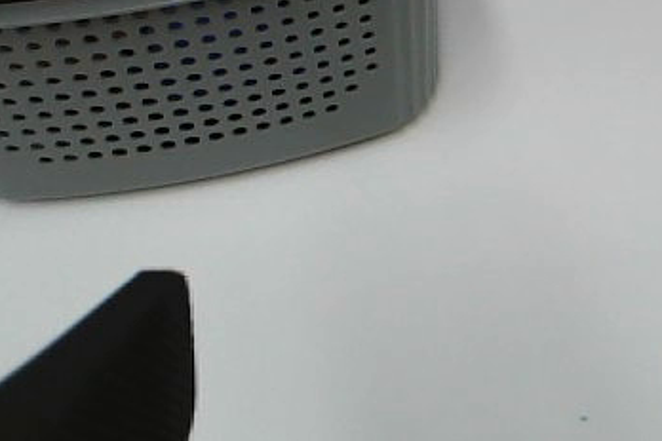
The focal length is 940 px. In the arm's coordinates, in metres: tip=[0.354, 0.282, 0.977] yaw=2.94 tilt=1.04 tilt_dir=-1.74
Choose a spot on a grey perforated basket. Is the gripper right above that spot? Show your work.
Grey perforated basket: at (212, 73)
Spot straight below the gripper: below the picture
Error right in the picture ~ -0.095 m
Error up in the picture ~ 0.190 m
Picture right, in the arm's axes = (cos(yaw), sin(yaw)) = (cos(2.94), sin(2.94)) = (-0.980, 0.200)
Picture up, in the arm's axes = (-sin(yaw), cos(yaw)) = (-0.200, -0.980)
Move = error right * picture right + error up * picture up = -0.095 * (-0.980, 0.200) + 0.190 * (-0.200, -0.980) = (0.055, -0.205) m
Goal = tip + move = (0.354, 0.282) + (0.055, -0.205) = (0.409, 0.077) m
Length of the move = sqrt(0.055**2 + (-0.205)**2) = 0.212 m
Lined up (within 0.02 m)? 0.212 >= 0.02, so no
